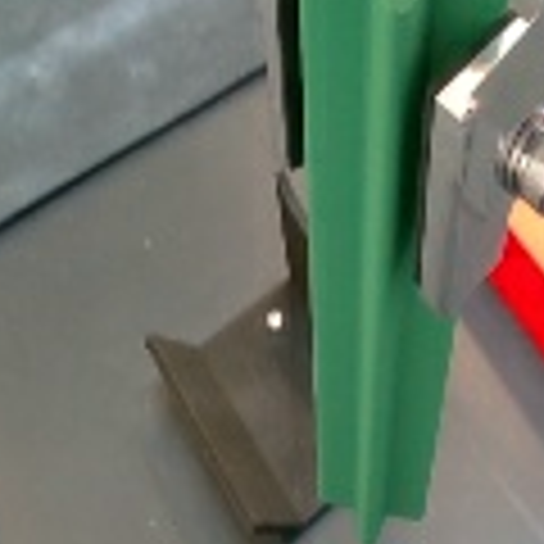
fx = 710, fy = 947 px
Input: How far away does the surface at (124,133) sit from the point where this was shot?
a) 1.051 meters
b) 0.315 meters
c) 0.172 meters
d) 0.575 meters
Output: d
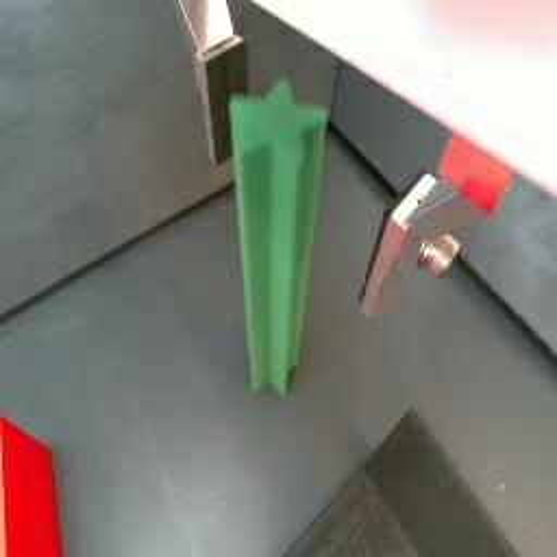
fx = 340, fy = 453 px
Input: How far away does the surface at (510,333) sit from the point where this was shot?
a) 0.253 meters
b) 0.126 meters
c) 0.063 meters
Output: a
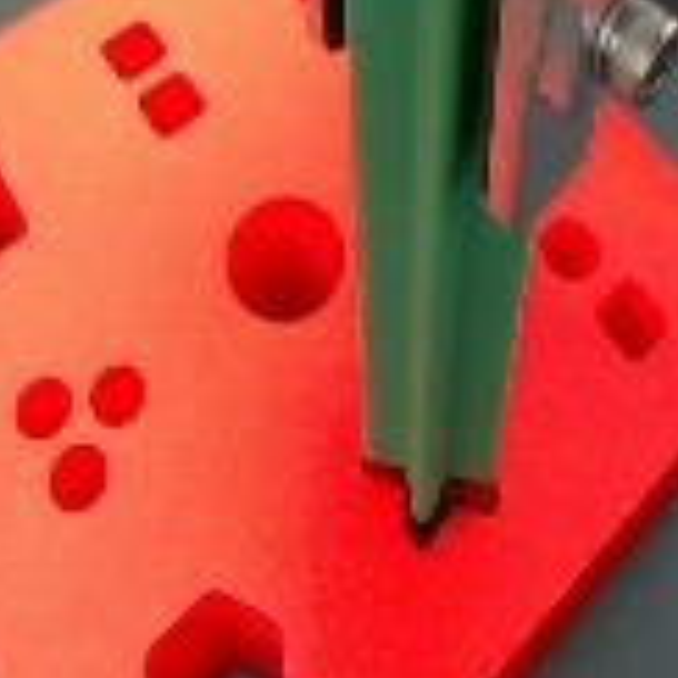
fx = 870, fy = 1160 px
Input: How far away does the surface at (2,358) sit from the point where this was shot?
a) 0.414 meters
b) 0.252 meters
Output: b
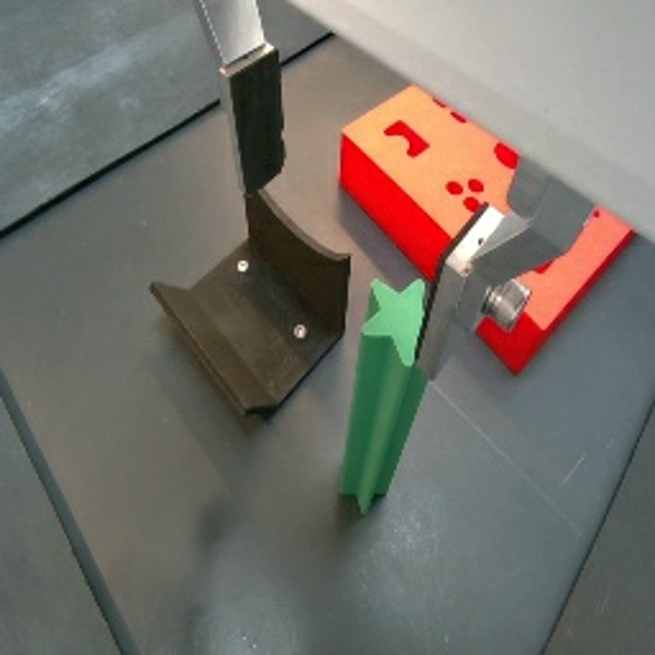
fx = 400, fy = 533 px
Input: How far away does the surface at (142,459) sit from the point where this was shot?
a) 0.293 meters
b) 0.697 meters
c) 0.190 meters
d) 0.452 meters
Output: a
